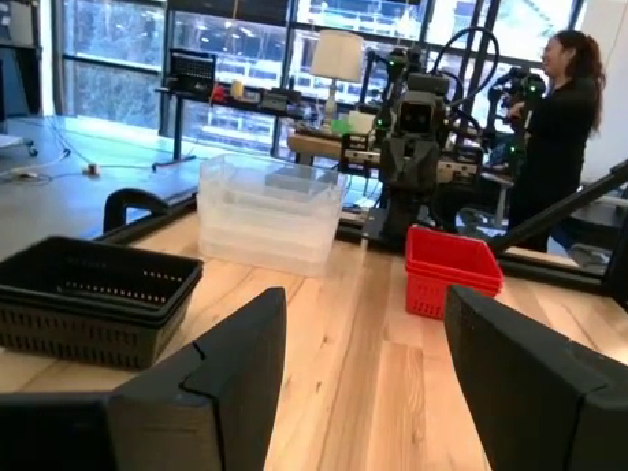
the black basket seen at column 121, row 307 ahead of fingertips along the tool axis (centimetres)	19.9
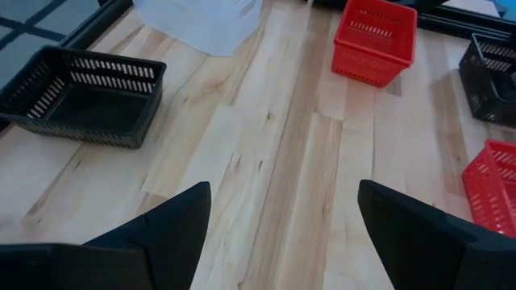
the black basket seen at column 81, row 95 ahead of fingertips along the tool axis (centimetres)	24.9
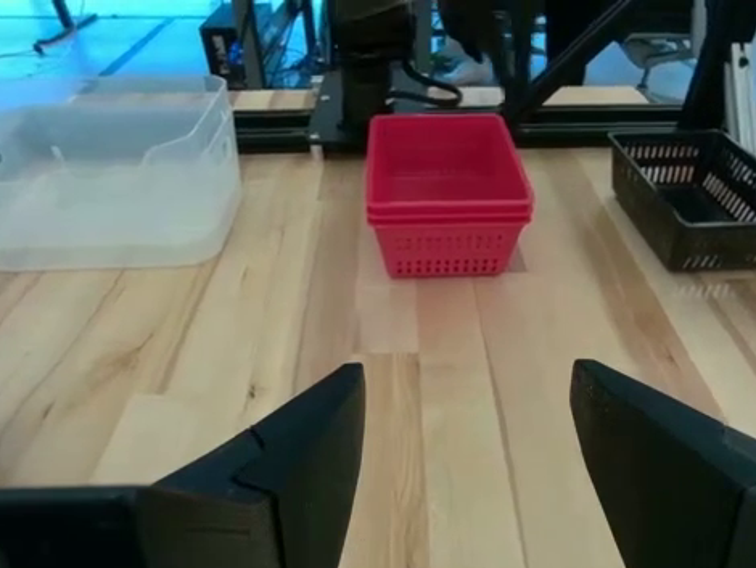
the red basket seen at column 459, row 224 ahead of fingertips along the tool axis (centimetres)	25.2
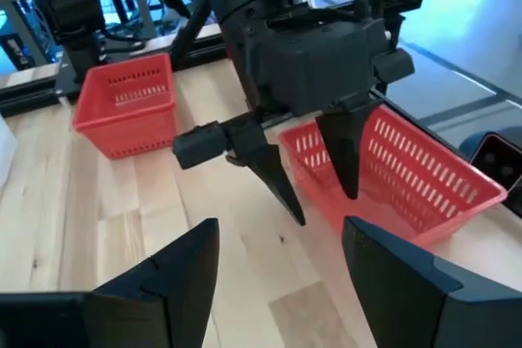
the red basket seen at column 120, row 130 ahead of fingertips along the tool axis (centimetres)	24.7
